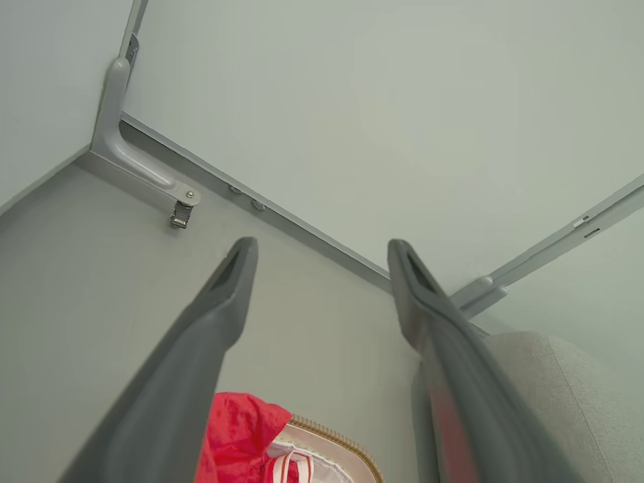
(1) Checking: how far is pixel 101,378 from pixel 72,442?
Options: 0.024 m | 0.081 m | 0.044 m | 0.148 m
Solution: 0.081 m
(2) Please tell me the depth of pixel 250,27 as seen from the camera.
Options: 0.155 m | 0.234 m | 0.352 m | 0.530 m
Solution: 0.530 m
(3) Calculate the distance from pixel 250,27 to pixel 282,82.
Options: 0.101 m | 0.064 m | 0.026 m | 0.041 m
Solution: 0.101 m
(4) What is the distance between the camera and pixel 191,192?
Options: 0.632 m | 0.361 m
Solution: 0.632 m
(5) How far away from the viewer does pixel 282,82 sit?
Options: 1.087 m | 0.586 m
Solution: 0.586 m
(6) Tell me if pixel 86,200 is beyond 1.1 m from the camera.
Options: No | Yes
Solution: No
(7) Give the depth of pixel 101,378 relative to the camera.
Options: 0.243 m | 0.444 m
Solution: 0.444 m
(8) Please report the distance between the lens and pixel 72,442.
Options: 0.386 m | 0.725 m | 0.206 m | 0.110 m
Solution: 0.386 m
